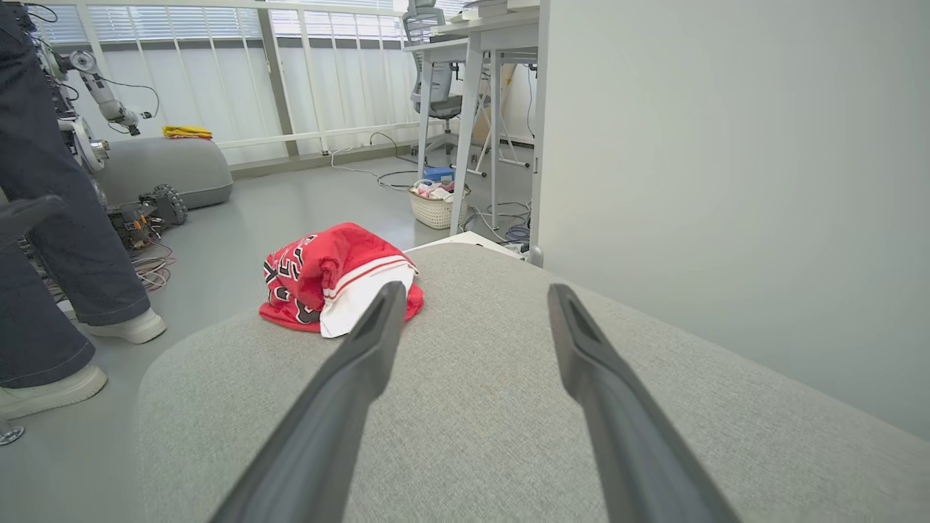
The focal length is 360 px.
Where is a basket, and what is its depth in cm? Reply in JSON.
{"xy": [431, 209], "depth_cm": 156.4}
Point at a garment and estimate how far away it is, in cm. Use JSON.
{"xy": [330, 269], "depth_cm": 36.9}
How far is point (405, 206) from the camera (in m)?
1.898
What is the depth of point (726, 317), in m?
0.545
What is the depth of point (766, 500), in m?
0.222
